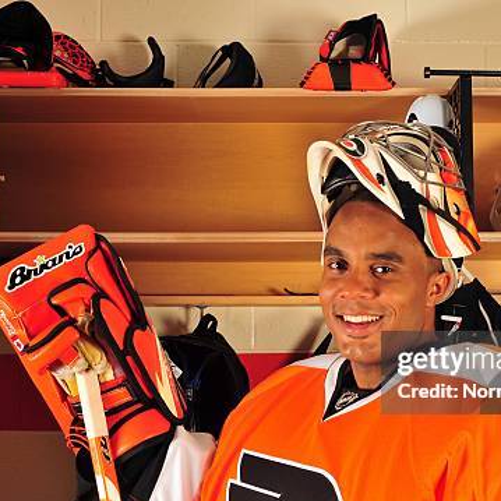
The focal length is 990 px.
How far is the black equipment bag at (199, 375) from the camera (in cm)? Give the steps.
Endpoints: (184, 334), (216, 437)
Real size ≈ 24.1 cm
Apparent size = √((216 − 184)² + (437 − 334)²) = 108 px
Depth = focal length × real size / apparent size = 990 × 24.1 / 108 = 220.9 cm
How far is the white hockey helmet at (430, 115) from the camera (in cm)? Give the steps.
Endpoints: (405, 116), (456, 128)
Real size ≈ 10.9 cm
Apparent size = √((456 − 405)² + (128 − 116)²) = 52 px
Depth = focal length × real size / apparent size = 990 × 10.9 / 52 = 207.5 cm
